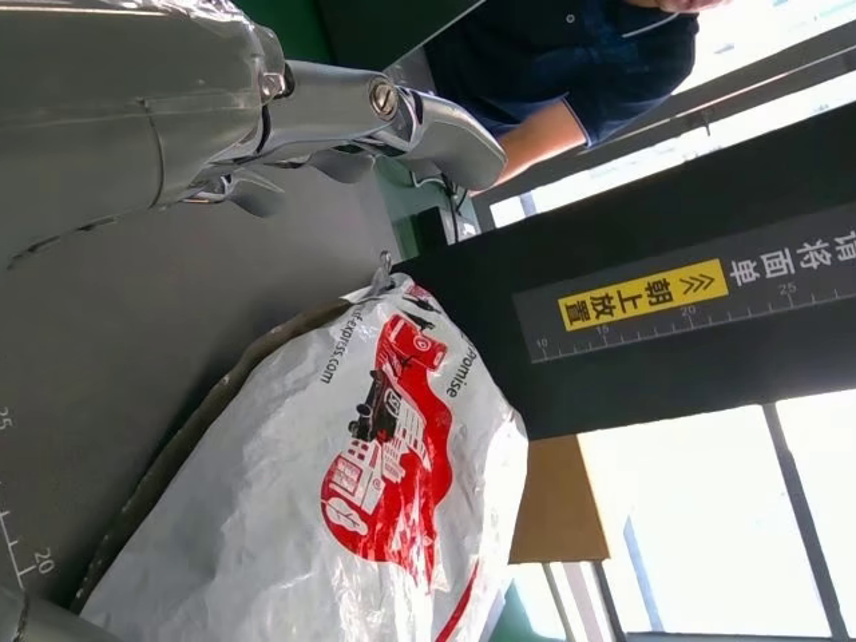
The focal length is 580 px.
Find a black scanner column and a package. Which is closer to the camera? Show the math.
Black scanner column: at (692, 308), depth ≈ 32.8 cm
Package: at (357, 496), depth ≈ 21.1 cm
Compare the depths: 21.1 < 32.8
Closer: package
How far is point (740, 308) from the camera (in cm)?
31.6
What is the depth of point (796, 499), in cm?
250.4
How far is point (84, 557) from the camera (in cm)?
19.8
